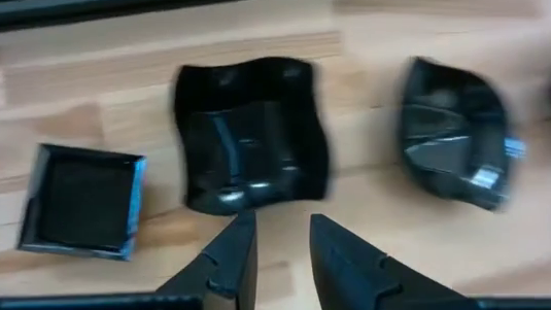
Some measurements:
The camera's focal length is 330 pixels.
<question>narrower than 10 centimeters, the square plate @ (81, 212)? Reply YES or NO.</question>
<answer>YES</answer>
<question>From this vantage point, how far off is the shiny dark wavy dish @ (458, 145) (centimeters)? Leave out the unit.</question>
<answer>21.5</answer>
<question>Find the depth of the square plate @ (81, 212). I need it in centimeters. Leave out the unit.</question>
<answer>19.9</answer>
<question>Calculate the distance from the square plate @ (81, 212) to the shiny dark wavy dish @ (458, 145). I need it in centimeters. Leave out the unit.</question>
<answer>24.0</answer>
